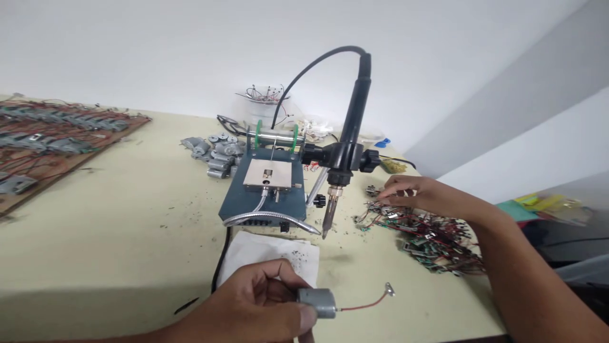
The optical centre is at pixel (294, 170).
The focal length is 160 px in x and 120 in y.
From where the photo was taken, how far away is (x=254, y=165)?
0.235m

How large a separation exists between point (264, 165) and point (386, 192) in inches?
9.28

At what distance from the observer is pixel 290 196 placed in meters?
0.228

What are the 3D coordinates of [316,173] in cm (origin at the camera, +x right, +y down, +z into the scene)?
(5.4, 1.1, 38.0)

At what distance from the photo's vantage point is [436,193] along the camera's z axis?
0.239m

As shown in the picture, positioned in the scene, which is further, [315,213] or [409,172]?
[409,172]

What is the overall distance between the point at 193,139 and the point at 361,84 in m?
0.348

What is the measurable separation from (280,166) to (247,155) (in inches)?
3.26

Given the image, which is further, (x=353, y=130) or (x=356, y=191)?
(x=356, y=191)

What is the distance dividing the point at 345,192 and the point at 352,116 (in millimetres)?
253

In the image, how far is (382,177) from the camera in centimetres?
40.5

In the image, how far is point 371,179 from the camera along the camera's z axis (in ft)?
1.290

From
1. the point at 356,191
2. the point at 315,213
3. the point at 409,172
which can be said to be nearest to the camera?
the point at 315,213

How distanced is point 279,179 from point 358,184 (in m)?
0.232

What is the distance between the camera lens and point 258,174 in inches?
8.70

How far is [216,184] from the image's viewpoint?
0.305 m

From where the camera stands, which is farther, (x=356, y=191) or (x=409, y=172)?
(x=409, y=172)

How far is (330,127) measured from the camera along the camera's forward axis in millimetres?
484

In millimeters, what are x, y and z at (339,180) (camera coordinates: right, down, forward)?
(39, 12, 135)

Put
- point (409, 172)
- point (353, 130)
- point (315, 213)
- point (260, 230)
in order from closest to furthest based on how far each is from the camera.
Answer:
point (353, 130)
point (260, 230)
point (315, 213)
point (409, 172)

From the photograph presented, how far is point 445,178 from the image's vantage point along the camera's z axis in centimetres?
47.9

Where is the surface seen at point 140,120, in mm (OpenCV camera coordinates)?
(-407, -175, 413)

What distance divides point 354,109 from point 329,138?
386mm
